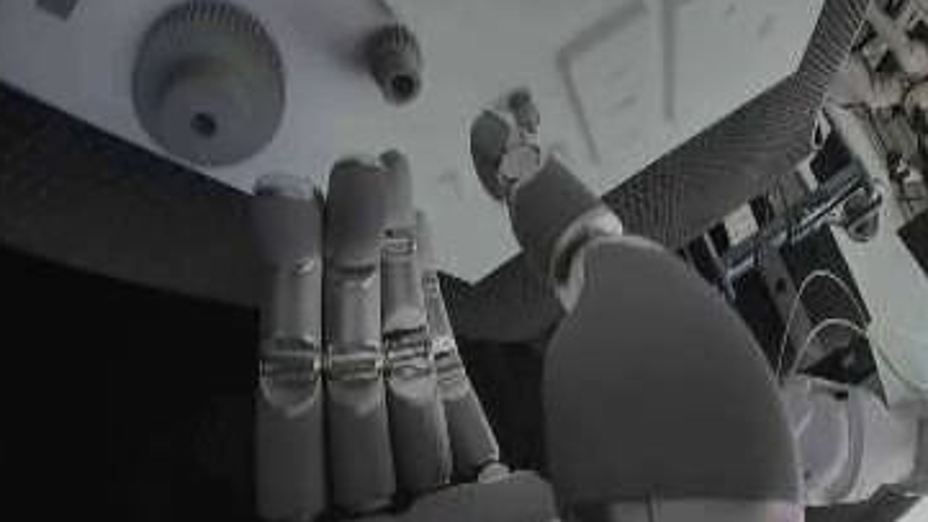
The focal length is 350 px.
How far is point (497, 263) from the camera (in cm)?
35.3
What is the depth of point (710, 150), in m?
0.328
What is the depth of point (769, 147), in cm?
38.8
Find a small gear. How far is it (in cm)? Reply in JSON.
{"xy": [392, 55], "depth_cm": 11.8}
